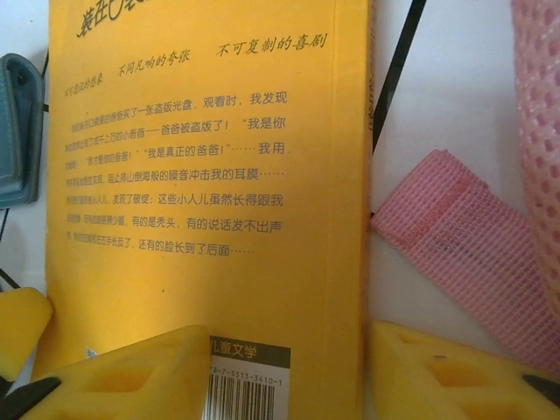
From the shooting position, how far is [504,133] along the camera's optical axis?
0.08 metres

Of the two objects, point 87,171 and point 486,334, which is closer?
point 486,334

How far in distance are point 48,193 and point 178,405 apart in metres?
0.13

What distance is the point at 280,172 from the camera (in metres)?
0.09

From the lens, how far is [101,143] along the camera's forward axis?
122mm

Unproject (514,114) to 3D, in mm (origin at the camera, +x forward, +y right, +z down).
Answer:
(82, 56, -24)

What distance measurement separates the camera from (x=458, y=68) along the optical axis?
0.292 ft

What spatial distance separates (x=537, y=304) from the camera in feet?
0.25

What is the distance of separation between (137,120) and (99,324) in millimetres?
72

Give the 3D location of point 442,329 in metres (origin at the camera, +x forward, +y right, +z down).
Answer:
(0.085, 0.040, 0.029)

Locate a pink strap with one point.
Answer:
(464, 236)

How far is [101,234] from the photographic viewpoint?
4.74 inches

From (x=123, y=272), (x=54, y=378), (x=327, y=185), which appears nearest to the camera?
(x=54, y=378)

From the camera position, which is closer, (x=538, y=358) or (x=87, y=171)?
(x=538, y=358)

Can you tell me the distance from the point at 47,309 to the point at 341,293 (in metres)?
0.13

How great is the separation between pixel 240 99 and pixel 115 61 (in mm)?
57

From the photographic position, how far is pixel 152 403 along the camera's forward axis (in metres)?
0.06

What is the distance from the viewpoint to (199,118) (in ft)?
0.33
